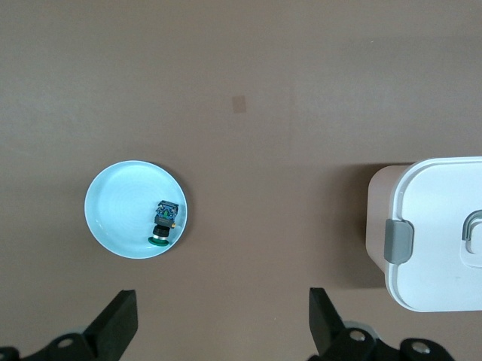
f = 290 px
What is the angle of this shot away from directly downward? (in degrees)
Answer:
8
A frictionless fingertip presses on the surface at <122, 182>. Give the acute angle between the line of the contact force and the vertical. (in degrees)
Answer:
1
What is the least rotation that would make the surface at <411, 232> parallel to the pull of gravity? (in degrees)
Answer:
83
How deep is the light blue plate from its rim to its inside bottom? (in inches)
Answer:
0.5
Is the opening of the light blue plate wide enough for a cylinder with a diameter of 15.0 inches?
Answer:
Nope.
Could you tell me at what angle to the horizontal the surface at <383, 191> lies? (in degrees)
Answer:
76
